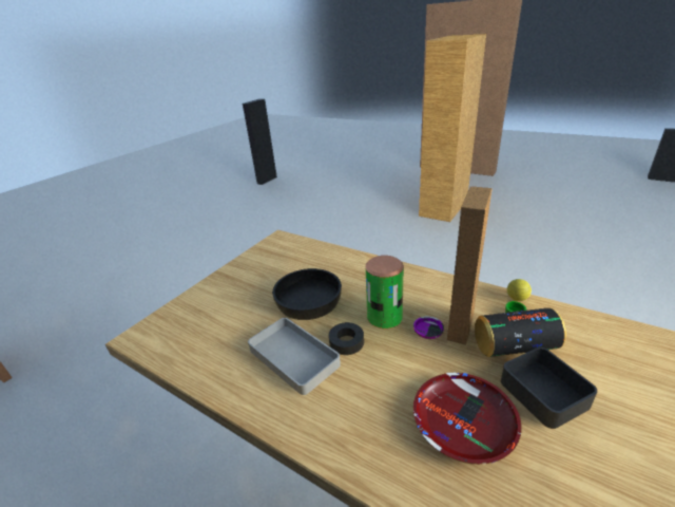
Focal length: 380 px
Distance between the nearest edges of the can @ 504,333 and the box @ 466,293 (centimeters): 0.7
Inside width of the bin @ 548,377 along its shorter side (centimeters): 7.9
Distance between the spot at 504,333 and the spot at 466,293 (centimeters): 8.3
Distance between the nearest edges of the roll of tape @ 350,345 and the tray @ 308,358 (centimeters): 1.1
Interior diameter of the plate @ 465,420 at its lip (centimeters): 13.0
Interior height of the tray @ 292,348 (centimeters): 1.9
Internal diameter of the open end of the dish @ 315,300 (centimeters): 12.9
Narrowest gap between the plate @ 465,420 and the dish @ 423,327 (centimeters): 8.8
